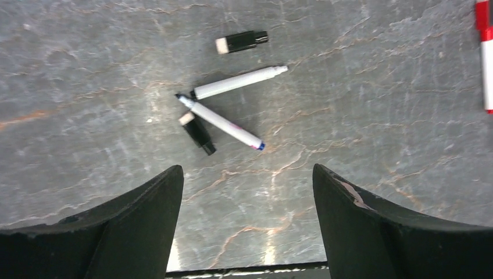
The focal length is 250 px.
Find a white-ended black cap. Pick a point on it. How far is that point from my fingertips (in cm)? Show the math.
Where the fingertips would meet: pixel (247, 171), depth ≈ 14.9 cm
White-ended black cap: pixel (243, 40), depth ≈ 19.2 cm
Ahead = object depth - fingertip depth = 19.2 - 14.9 = 4.3 cm
Right of the fingertips ≈ -0.3 cm
Down from the fingertips ≈ -9.5 cm
Straight-line distance = √(ahead² + right² + down²) = √(4.3² + (-0.3)² + (-9.5)²) = 10.4 cm
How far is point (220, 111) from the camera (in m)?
0.22
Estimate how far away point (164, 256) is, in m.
0.11
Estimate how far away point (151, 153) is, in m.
0.22
